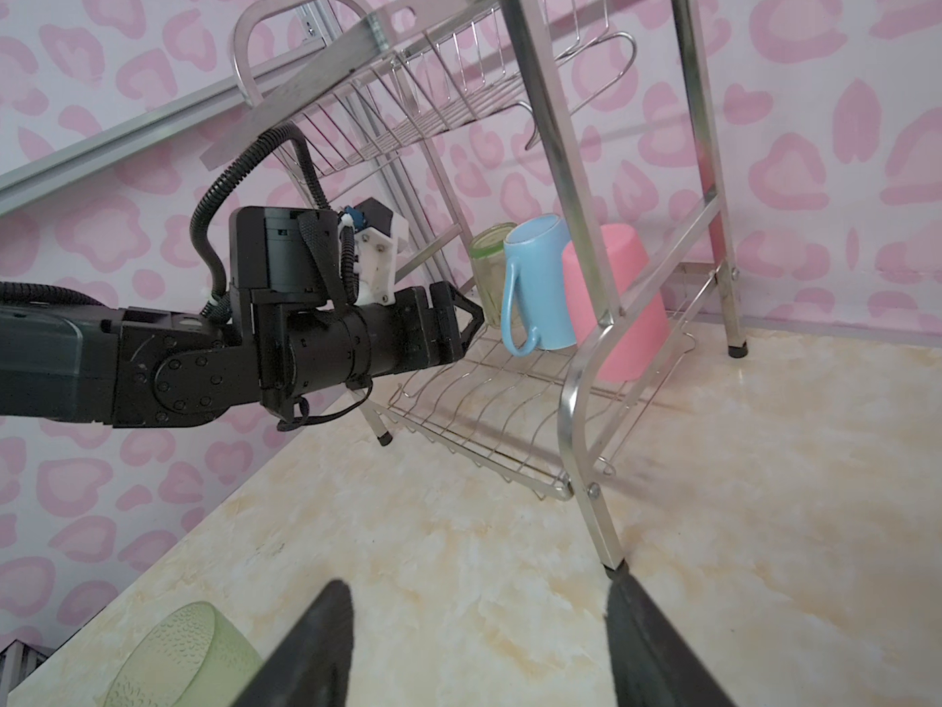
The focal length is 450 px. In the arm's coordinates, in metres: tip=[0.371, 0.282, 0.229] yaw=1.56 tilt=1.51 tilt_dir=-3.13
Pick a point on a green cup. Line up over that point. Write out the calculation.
Green cup: at (489, 268)
Spot straight below the gripper: below the image
Error right in the image ≈ -0.016 m
Error up in the image ≈ 0.409 m
Image right, in the arm's axes = (cos(yaw), sin(yaw)) = (cos(1.56), sin(1.56)) = (0.011, 1.000)
Image up, in the arm's axes = (-sin(yaw), cos(yaw)) = (-1.000, 0.011)
Move = error right × image right + error up × image up = -0.016 × (0.011, 1.000) + 0.409 × (-1.000, 0.011) = (-0.409, -0.012) m
New position = tip + move = (0.371, 0.282) + (-0.409, -0.012) = (-0.038, 0.270) m
Distance to move = √((-0.409)² + (-0.012)²) = 0.409 m
Lined up before the move (within 0.02 m)? 0.409 ≥ 0.02, so no
